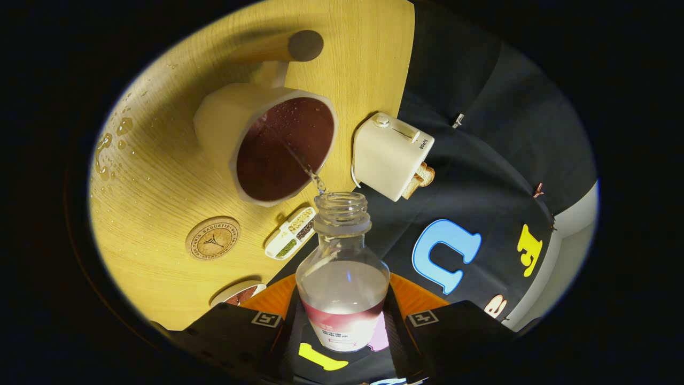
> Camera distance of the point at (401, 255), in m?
About 0.604 meters
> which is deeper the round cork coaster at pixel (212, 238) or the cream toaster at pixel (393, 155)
The cream toaster
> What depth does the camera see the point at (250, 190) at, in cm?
About 9.6 centimeters
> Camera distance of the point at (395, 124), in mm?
About 347 millimeters
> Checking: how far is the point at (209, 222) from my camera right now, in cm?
About 16.9 centimeters
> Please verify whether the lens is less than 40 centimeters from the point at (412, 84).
No
